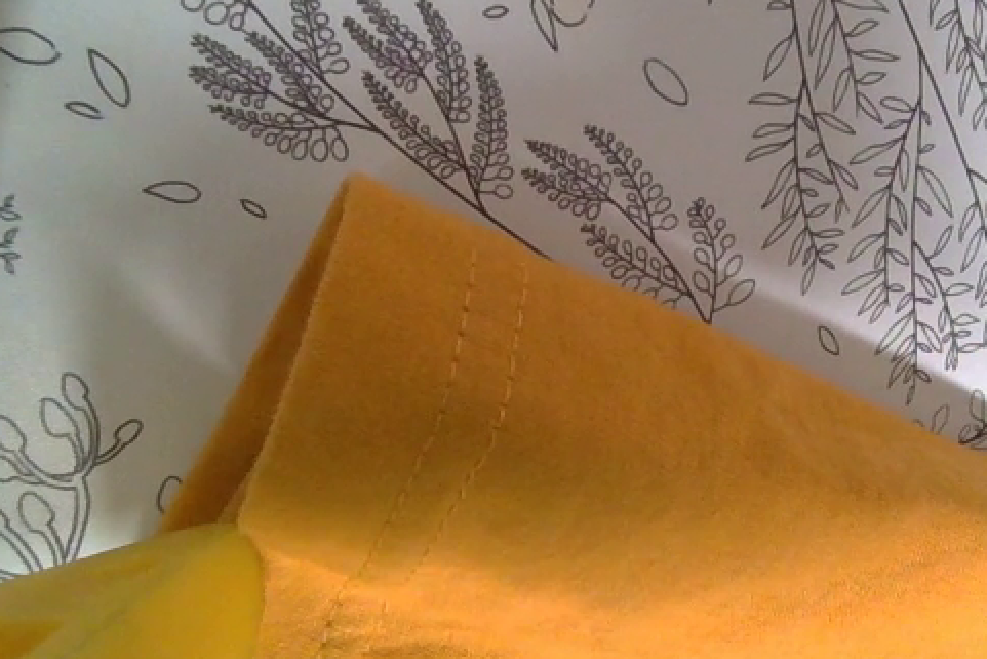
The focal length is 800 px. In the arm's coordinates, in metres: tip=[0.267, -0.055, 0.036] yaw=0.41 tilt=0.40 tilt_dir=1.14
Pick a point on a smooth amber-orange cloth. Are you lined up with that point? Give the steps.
Smooth amber-orange cloth: at (557, 520)
Where the gripper would land: (625, 552)
Error right in the image ~ -0.008 m
Error up in the image ~ 0.006 m
Image right, in the arm's axes = (cos(yaw), sin(yaw)) = (cos(0.41), sin(0.41)) = (0.917, 0.399)
Image up, in the arm's axes = (-sin(yaw), cos(yaw)) = (-0.399, 0.917)
Move = error right * image right + error up * image up = -0.008 * (0.917, 0.399) + 0.006 * (-0.399, 0.917) = (-0.010, 0.002) m
Goal = tip + move = (0.267, -0.055) + (-0.010, 0.002) = (0.257, -0.053) m
Distance to move = sqrt((-0.010)**2 + 0.002**2) = 0.010 m
Lined up (within 0.02 m)? 0.010 < 0.02, so yes
